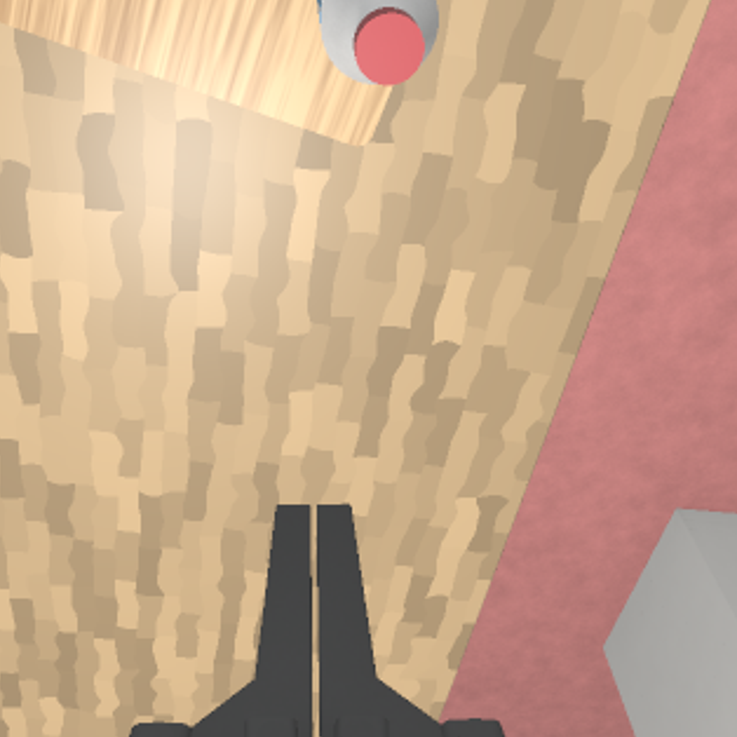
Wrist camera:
Operator: I'm trying to figure out if pixel (146, 369) or the bottle at pixel (372, 8) is closer to the camera. Which? Reply in plain English.
Robot: Pretty sure it's the bottle at pixel (372, 8).
Operator: Measure pixel (52, 83) to pixel (693, 167), straight line. Answer in metres. Reply in plain English.
Robot: My estimate is 1.31 metres.
Operator: So how far is pixel (113, 435) from the bottle at pixel (372, 8)? Answer in metres. Reply in plain English.
Robot: The distance is about 0.43 metres.
